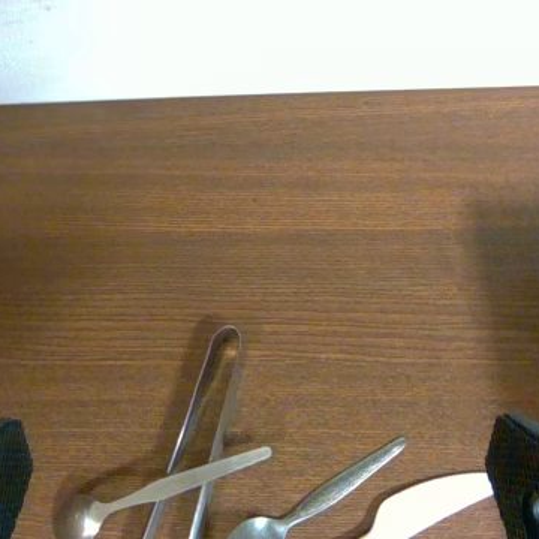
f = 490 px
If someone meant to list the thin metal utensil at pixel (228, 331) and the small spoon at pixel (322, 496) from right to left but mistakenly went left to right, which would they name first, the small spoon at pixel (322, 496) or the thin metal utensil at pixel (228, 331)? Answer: The thin metal utensil.
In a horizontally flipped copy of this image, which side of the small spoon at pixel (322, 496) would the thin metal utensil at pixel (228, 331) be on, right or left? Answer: Right.
